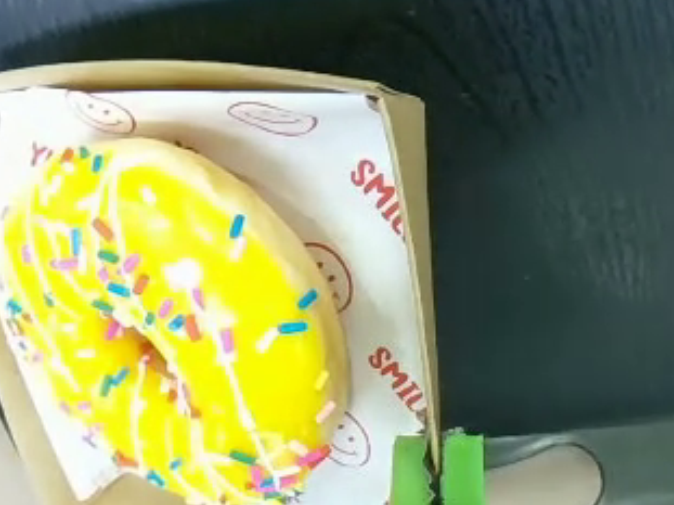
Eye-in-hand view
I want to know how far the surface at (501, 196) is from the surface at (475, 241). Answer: 15 mm
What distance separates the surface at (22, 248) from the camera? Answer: 167 mm
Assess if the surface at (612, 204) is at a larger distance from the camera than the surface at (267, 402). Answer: Yes
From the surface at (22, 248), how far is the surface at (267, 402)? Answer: 65 mm
